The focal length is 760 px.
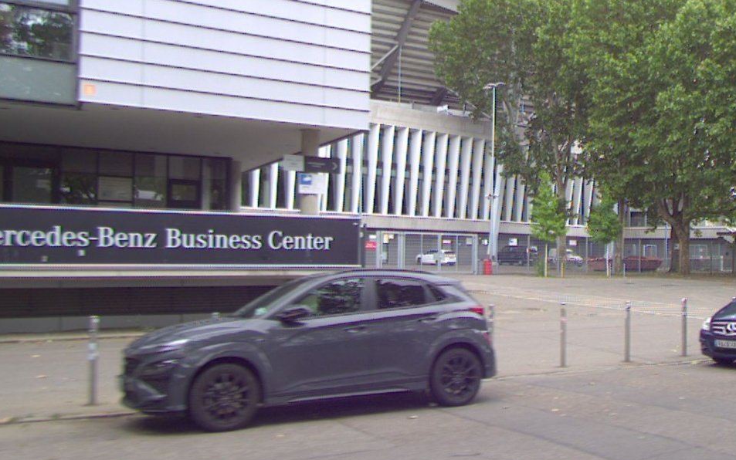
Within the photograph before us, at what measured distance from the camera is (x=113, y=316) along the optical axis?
54.5ft

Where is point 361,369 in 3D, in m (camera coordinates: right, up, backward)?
(-0.05, -1.43, -8.17)

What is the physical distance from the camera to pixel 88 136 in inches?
810

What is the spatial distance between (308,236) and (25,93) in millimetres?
5959

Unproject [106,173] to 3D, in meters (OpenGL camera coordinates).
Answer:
(-7.02, 1.48, -22.05)

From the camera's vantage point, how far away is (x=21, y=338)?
14193 millimetres

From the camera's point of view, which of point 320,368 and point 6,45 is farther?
point 6,45

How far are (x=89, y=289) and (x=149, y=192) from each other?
27.6 feet

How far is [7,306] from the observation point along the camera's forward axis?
15.9 meters

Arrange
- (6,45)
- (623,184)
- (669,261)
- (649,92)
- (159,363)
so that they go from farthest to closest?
(669,261) → (623,184) → (649,92) → (6,45) → (159,363)

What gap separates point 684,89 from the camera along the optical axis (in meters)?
45.4

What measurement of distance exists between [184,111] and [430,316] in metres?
9.43

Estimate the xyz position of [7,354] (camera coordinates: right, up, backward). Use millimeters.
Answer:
(-5427, -1832, -12448)

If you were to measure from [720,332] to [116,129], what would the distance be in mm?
14441

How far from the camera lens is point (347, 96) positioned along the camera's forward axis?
1687 cm

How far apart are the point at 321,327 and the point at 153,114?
402 inches

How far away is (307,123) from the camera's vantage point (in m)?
17.4

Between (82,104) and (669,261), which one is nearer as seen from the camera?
(82,104)

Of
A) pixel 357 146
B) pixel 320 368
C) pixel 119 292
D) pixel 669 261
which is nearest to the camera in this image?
pixel 320 368

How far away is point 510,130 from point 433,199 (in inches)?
416

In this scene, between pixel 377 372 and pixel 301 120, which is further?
pixel 301 120

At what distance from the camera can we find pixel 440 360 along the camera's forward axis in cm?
865

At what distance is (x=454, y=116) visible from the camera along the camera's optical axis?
7226 centimetres
